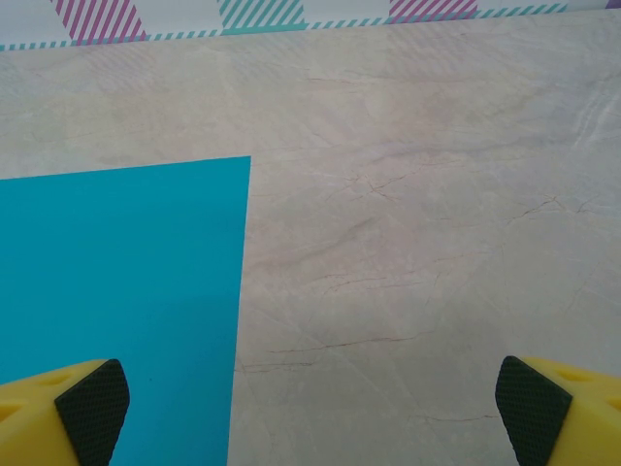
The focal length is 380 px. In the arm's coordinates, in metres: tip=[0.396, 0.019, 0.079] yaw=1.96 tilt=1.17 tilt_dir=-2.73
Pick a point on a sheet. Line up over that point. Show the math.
Sheet: pixel (117, 292)
Spot straight below the gripper: (325, 442)
Error right in the picture ≈ -0.104 m
Error up in the picture ≈ 0.072 m
Picture right, in the arm's axes = (cos(yaw), sin(yaw)) = (cos(1.96), sin(1.96)) = (-0.379, 0.925)
Picture up, in the arm's axes = (-sin(yaw), cos(yaw)) = (-0.925, -0.379)
Move = error right * picture right + error up * picture up = -0.104 * (-0.379, 0.925) + 0.072 * (-0.925, -0.379) = (-0.027, -0.123) m
New position = tip + move = (0.396, 0.019) + (-0.027, -0.123) = (0.369, -0.104) m
Length of the move = sqrt((-0.027)^2 + (-0.123)^2) = 0.126 m
Lined up to begin with (within 0.02 m)? 0.126 >= 0.02, so no
